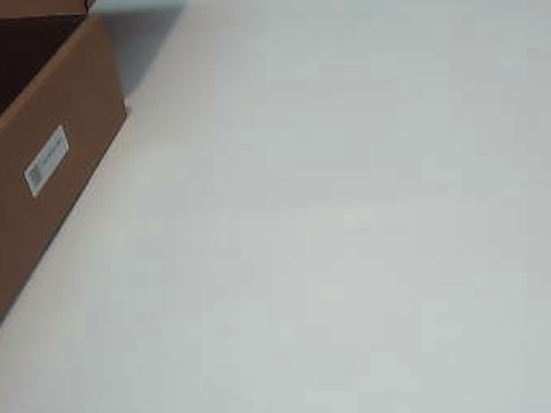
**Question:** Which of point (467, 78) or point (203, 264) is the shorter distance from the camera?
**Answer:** Point (203, 264) is closer.

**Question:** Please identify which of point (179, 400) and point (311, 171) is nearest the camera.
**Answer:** It's point (179, 400).

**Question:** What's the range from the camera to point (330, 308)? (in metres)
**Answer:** It's about 0.289 m away.

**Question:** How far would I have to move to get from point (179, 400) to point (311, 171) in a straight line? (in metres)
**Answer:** Straight line: 0.147 m.

